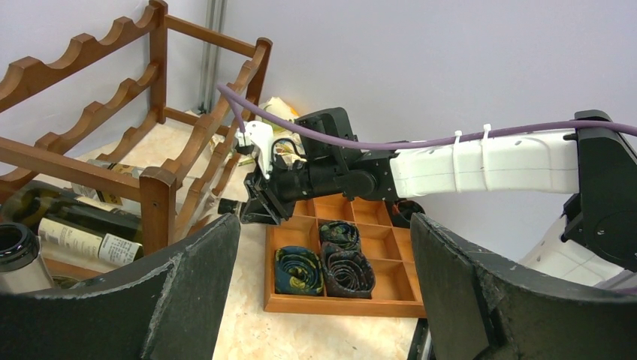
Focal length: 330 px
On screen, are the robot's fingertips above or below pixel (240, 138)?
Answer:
below
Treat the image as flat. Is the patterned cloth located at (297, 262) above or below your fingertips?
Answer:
below
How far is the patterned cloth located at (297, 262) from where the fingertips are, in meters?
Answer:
0.415 meters
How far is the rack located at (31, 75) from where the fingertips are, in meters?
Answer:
0.425 meters
